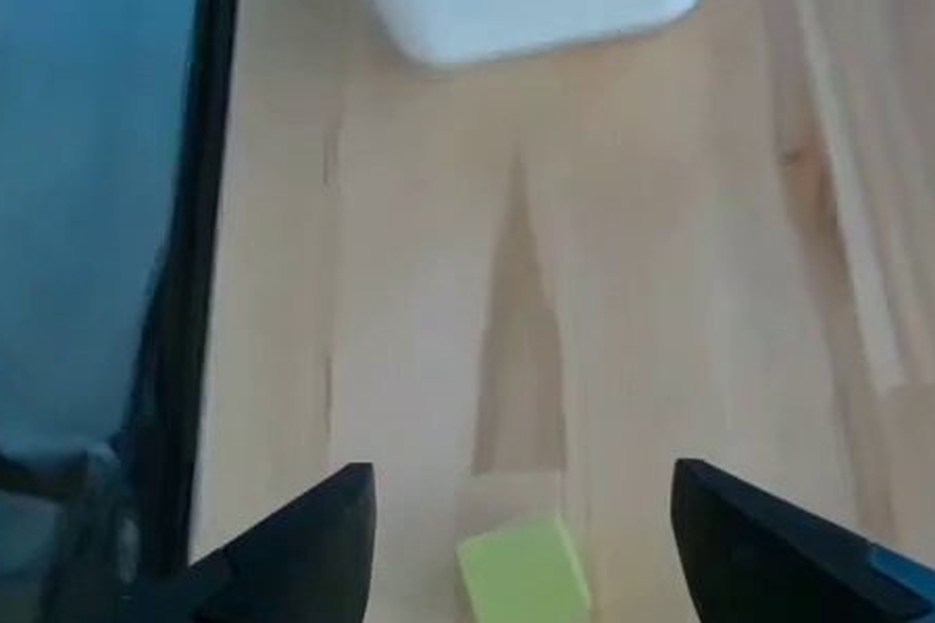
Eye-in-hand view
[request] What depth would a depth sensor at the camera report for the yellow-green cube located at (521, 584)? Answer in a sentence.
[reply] The z-distance from the camera to the yellow-green cube located at (521, 584) is 18.2 cm.
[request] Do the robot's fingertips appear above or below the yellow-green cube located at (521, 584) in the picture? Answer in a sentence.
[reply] In the picture, the robot's fingertips are above the yellow-green cube located at (521, 584).
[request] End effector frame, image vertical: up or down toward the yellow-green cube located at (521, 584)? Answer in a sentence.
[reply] The gripper, to aim squarely at the yellow-green cube located at (521, 584), must move in the image down.
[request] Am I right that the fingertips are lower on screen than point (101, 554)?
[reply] No.
